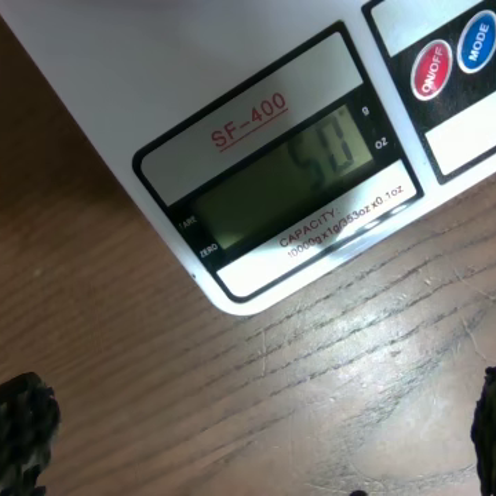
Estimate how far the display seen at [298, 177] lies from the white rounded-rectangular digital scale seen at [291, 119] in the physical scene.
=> 17 mm.
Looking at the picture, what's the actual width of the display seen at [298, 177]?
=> 21 mm.
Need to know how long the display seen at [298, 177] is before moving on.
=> 52 mm.
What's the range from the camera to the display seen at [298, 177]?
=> 130 mm.
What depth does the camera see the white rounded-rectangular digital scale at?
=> 124 mm.
